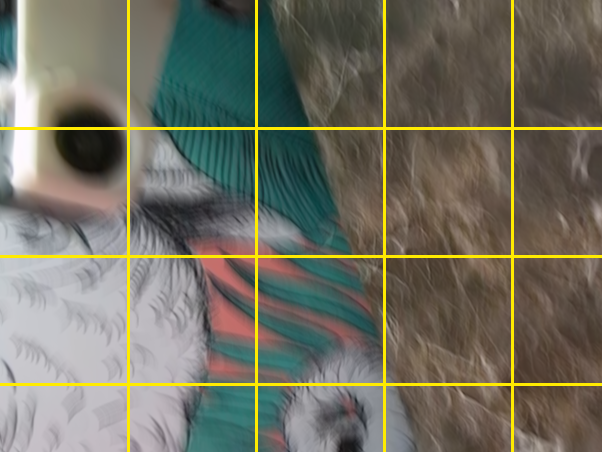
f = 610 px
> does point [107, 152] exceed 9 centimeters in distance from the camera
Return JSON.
{"value": true}
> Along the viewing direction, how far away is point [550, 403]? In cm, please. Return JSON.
{"value_cm": 45.4}
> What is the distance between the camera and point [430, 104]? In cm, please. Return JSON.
{"value_cm": 47.9}
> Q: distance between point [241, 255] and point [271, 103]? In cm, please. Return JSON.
{"value_cm": 18.5}
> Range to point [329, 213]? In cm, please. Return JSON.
{"value_cm": 80.3}
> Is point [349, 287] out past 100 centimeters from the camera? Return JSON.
{"value": false}
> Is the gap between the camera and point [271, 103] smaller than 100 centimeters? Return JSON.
{"value": true}
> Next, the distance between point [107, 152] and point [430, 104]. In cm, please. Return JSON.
{"value_cm": 34.2}
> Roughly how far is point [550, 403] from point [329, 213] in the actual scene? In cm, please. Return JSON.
{"value_cm": 40.8}
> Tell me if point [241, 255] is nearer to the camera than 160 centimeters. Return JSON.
{"value": true}
